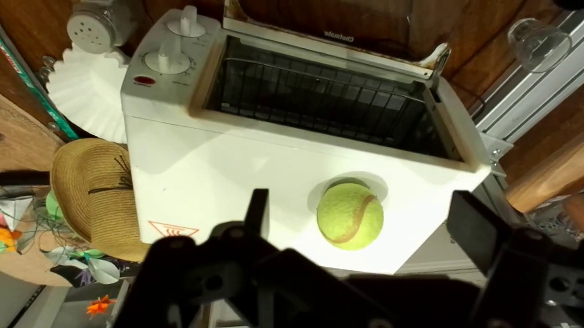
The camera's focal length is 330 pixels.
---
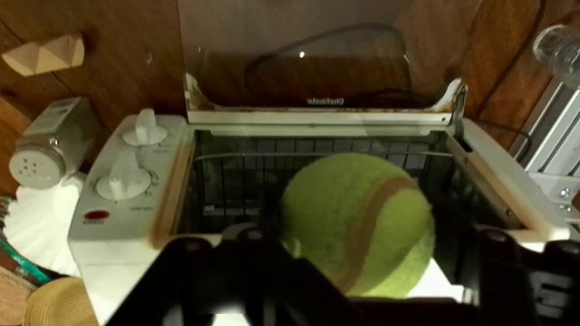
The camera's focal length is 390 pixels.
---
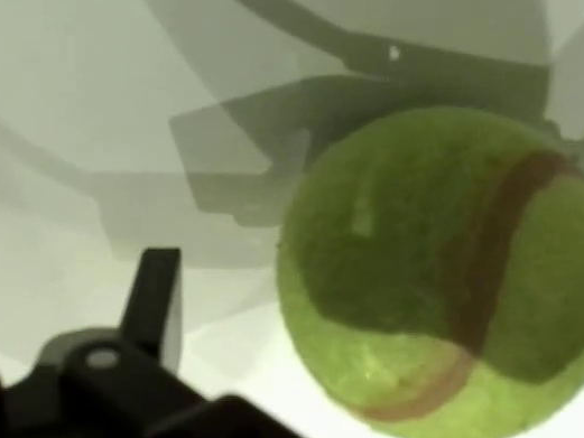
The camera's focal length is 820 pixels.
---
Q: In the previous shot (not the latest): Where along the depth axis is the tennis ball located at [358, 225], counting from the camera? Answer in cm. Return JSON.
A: {"value_cm": 13.6}
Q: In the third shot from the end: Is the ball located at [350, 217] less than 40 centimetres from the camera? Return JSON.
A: {"value": true}
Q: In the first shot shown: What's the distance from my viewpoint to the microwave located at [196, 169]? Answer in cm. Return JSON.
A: {"value_cm": 31.9}
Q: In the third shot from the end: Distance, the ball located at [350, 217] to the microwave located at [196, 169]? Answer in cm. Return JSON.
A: {"value_cm": 15.1}
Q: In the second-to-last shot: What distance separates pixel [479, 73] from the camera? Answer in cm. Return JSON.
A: {"value_cm": 42.6}
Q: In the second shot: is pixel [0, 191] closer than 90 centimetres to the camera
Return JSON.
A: {"value": true}
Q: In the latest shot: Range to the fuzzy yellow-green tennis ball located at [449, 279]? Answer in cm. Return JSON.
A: {"value_cm": 13.8}
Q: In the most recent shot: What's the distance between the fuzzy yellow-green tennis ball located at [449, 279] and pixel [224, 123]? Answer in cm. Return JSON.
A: {"value_cm": 5.9}
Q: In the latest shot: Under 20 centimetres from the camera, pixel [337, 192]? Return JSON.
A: {"value": true}
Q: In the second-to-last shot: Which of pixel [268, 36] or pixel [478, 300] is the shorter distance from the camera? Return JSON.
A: {"value": "pixel [478, 300]"}
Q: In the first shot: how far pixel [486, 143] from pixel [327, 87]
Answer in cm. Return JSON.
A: {"value_cm": 26.3}
